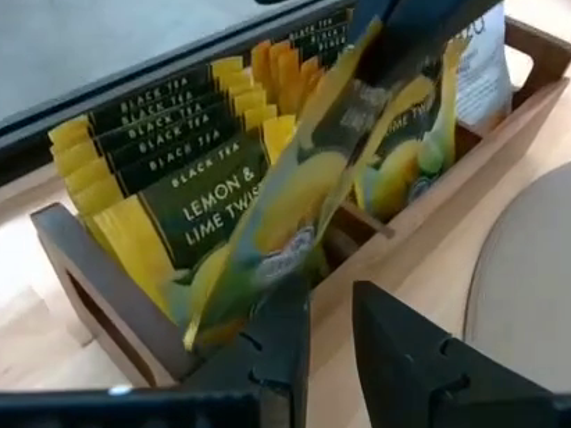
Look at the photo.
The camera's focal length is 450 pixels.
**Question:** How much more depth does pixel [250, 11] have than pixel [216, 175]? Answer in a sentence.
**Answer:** Pixel [250, 11] is farther by 2089mm.

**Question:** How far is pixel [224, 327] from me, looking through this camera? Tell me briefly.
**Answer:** Maybe 106mm.

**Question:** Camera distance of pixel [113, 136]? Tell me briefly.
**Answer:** Maybe 124mm.

